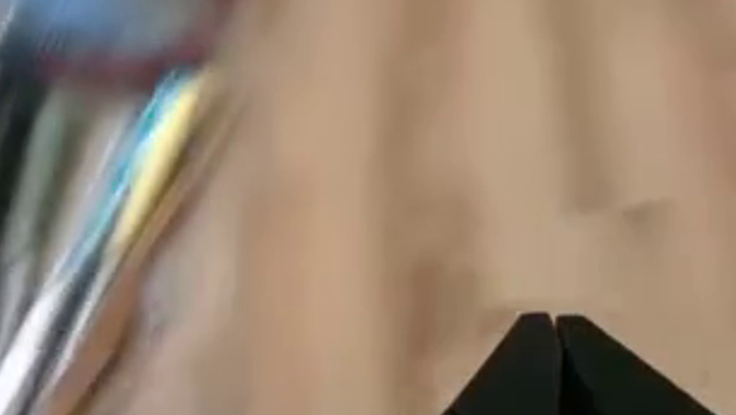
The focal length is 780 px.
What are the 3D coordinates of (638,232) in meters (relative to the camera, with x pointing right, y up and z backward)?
(0.131, -0.012, -0.364)

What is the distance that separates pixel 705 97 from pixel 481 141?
4.73 inches

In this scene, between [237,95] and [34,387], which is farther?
[237,95]

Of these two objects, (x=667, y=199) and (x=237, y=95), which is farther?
(x=237, y=95)

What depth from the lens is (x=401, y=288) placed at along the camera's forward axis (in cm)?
38.4

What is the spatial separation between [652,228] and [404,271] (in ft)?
0.405

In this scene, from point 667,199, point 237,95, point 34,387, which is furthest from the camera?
point 237,95

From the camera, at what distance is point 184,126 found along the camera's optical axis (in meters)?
0.454

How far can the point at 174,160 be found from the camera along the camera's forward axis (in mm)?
447

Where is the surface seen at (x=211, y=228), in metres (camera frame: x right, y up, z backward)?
(-0.081, -0.011, -0.431)

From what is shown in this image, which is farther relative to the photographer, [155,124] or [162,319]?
[155,124]

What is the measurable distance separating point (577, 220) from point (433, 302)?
82mm

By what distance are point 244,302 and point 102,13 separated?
0.191 meters

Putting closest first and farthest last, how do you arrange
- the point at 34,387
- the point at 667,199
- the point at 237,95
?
1. the point at 667,199
2. the point at 34,387
3. the point at 237,95

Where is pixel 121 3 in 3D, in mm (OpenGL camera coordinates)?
(-133, 113, -455)

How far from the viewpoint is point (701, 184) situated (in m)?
0.366

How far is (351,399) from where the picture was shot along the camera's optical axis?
365mm

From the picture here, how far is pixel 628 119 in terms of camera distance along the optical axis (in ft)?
1.297

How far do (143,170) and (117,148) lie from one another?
29 millimetres

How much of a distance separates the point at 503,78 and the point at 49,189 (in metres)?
0.260

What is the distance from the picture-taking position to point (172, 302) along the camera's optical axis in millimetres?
415

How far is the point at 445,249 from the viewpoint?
0.388 metres

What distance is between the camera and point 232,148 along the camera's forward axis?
45.3 cm
